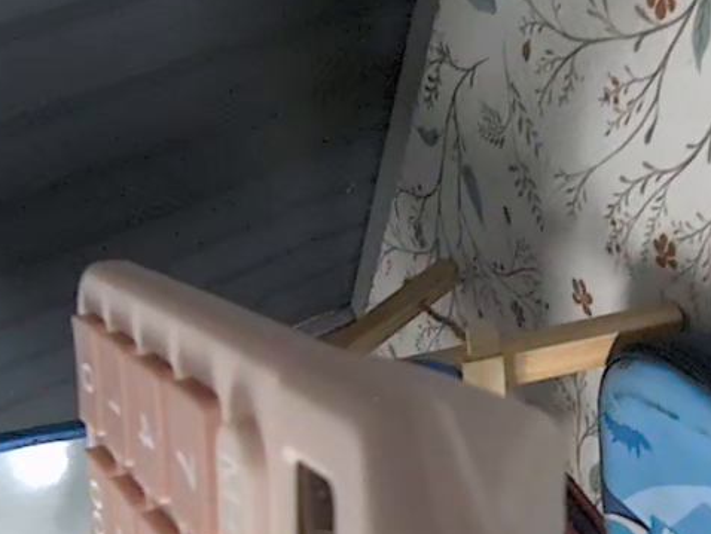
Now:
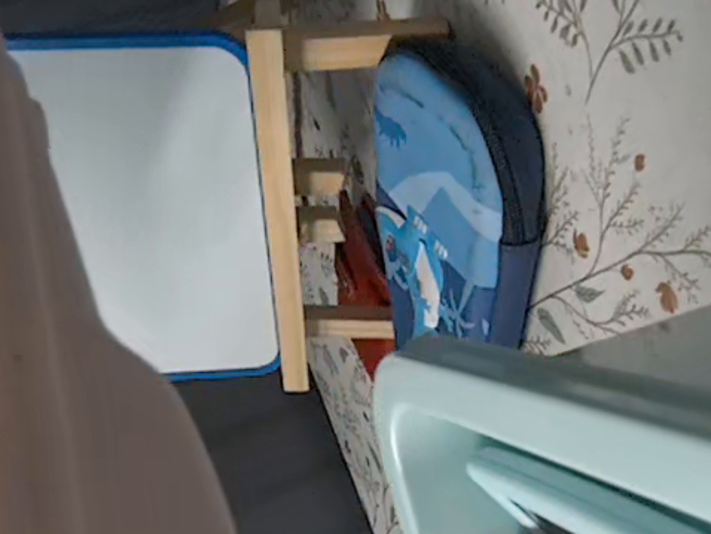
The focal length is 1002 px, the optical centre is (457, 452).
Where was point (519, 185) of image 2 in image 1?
out of view
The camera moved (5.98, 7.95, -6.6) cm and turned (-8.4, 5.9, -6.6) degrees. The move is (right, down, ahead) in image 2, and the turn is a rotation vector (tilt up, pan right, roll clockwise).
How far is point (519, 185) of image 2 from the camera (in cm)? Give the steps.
Match in image 1: out of view, so can't triangulate
Depth: about 41.1 cm
